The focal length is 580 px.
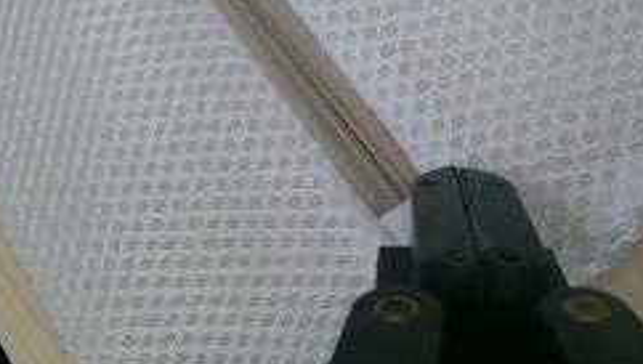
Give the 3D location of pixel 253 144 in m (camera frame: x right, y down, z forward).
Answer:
(-0.014, -0.008, 0.129)

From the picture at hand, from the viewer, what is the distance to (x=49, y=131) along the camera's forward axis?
153 mm

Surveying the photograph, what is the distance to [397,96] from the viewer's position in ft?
0.386

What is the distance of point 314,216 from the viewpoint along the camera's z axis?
0.403 feet

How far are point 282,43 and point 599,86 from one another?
0.219 feet

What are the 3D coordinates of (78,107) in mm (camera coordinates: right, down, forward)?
(-58, -18, 149)

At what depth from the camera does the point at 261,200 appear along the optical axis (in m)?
0.128

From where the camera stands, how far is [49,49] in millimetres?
154

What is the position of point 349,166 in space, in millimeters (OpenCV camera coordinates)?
(6, -3, 120)

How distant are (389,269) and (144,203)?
7.6cm

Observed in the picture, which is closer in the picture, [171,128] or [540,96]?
[540,96]

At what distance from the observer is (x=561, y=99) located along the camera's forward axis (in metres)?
0.104

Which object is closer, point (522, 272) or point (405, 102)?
point (522, 272)

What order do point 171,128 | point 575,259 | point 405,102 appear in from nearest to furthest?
point 575,259, point 405,102, point 171,128

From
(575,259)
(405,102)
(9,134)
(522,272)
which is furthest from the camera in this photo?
(9,134)

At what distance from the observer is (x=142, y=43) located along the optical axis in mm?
143

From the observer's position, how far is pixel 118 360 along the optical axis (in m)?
0.141

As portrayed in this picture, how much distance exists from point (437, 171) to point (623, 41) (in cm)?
4.3

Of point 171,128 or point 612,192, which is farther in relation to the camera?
point 171,128

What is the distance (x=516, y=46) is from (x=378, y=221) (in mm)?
44

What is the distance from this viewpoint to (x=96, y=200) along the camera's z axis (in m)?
0.146

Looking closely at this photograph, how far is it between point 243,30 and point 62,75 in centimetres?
5.0

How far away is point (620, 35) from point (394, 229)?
56 mm
